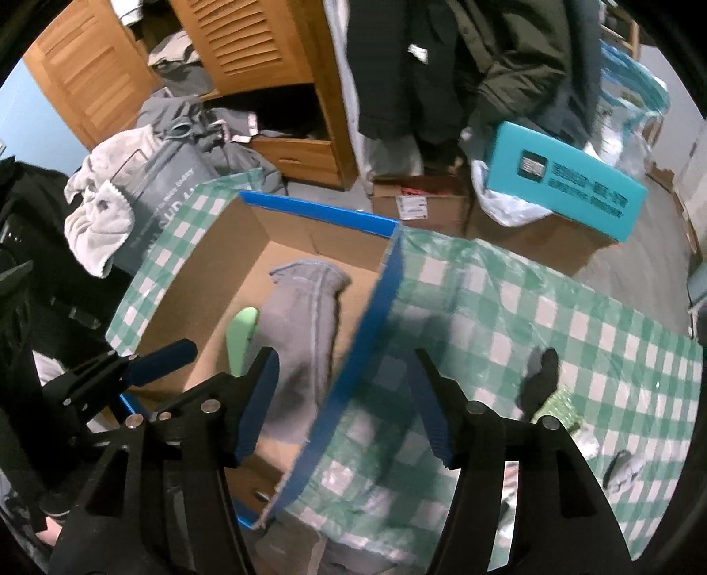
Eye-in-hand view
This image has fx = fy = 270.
Operator: What depth does the camera see the spot at (265, 396) at in cm? Just the number.
Robot: 9.5
Operator: What depth does the camera see the spot at (283, 488) at in cm? Just the number.
Robot: 16.3
Operator: What depth does the camera see the spot at (374, 399) at in cm? Just the number.
Robot: 28.2
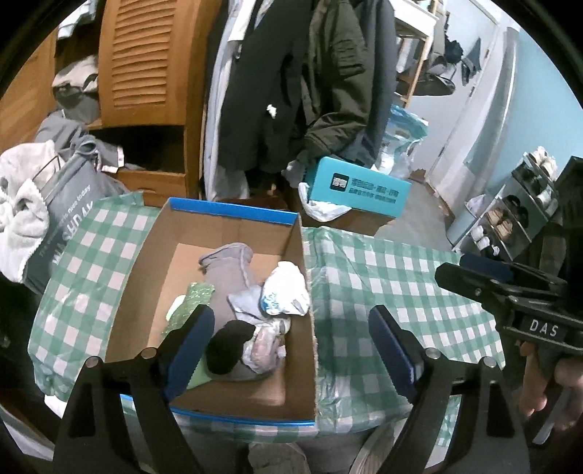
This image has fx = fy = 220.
Operator: What depth does the camera see the spot at (290, 305) at in cm? Just the number.
Robot: 23.6
Operator: What depth does the camera see the spot at (190, 229) at in cm? Just the number.
Robot: 38.0
Operator: What depth does the camera see the spot at (259, 180) at in cm? Just the number.
Robot: 95.7
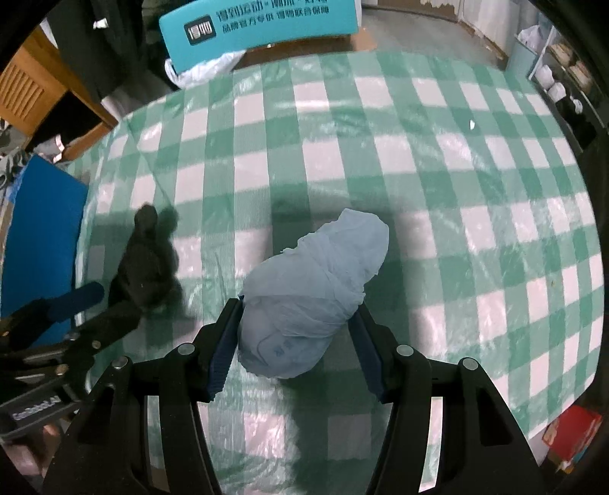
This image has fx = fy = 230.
Operator: What depth does the camera see the spot at (470, 147) at in cm? Just the number.
Robot: 15.4
Operator: What depth does the camera see the spot at (310, 225) at in cm? Just the number.
Robot: 16.9
Operator: What depth does the camera see the spot at (148, 201) at in cm? Just the number.
Robot: 19.1
